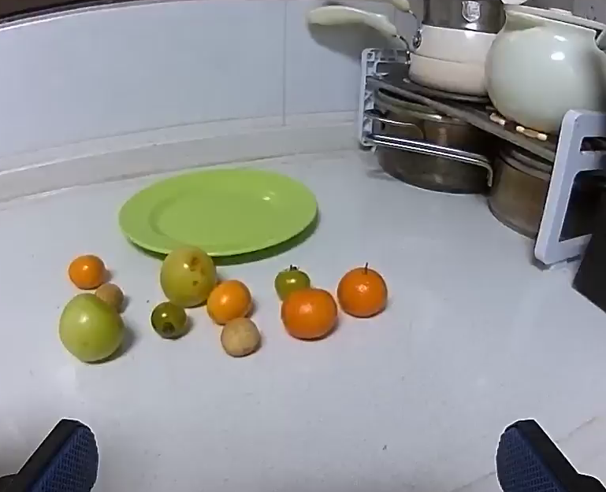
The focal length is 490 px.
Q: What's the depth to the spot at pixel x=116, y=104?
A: 627 mm
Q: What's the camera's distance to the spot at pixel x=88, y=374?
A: 324 mm
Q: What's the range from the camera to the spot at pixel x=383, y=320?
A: 390 mm
